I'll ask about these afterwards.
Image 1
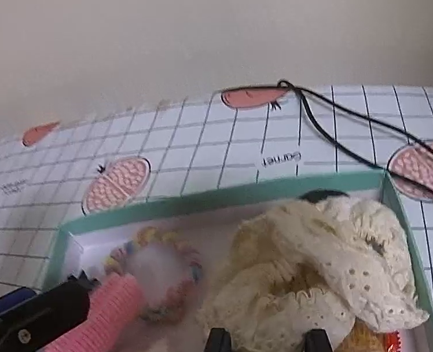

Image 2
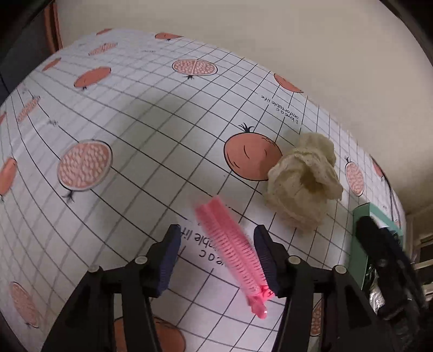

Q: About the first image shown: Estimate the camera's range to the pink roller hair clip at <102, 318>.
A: 16cm
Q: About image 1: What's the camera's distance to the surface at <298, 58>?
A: 37cm
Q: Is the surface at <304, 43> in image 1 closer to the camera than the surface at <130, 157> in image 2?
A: no
